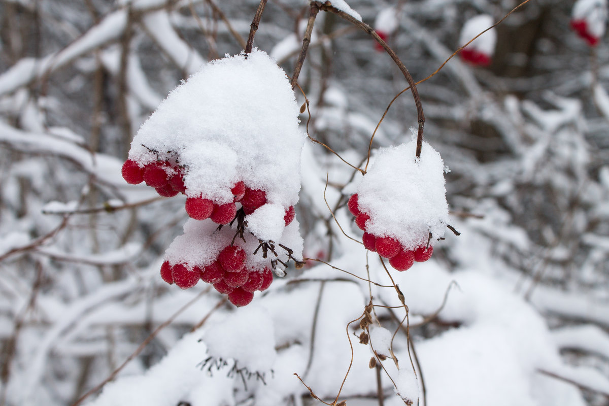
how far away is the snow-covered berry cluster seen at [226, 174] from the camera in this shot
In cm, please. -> 12.9 cm
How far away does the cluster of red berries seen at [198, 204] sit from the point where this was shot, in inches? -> 4.9 in
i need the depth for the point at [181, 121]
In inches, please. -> 5.3 in
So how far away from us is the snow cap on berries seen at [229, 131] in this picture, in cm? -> 13.6 cm
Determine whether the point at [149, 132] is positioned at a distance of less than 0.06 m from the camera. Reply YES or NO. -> NO
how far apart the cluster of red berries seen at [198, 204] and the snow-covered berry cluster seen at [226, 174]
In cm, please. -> 1.3 cm
